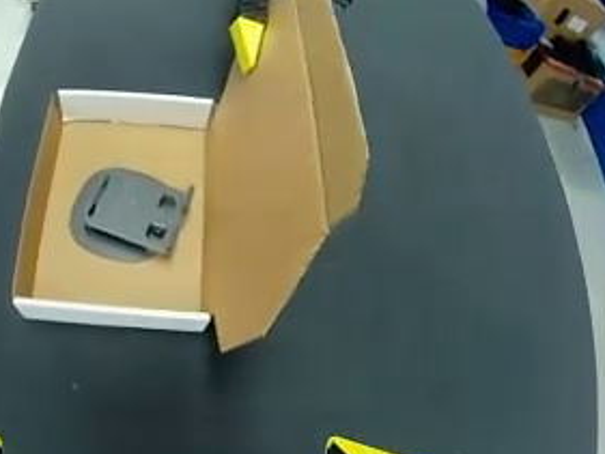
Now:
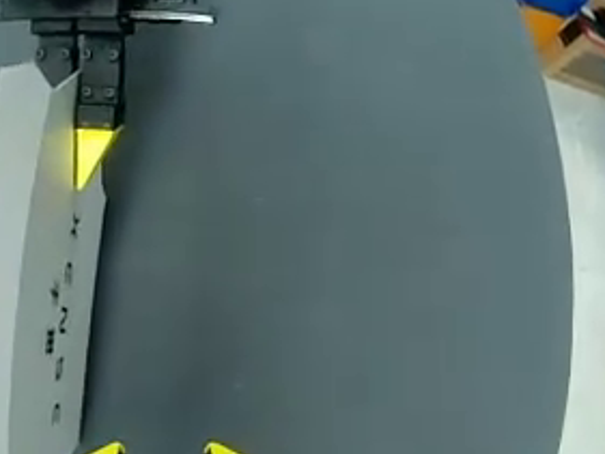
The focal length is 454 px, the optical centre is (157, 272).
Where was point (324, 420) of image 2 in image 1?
[411, 307]
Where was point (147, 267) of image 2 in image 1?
hidden
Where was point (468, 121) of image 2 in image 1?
[467, 95]
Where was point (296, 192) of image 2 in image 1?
hidden
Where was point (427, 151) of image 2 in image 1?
[442, 113]
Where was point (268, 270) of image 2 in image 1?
hidden
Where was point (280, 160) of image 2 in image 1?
hidden
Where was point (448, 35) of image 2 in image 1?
[442, 38]
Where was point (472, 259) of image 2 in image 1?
[491, 189]
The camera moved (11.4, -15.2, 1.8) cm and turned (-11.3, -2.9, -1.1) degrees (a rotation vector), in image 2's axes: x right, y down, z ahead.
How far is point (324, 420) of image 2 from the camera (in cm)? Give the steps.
Match in image 1: (411, 307)
Lens distortion: too large to triangulate
Depth ≈ 33.1 cm
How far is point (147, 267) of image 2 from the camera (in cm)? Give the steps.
Match in image 1: hidden, so can't triangulate
Depth ≈ 34.9 cm
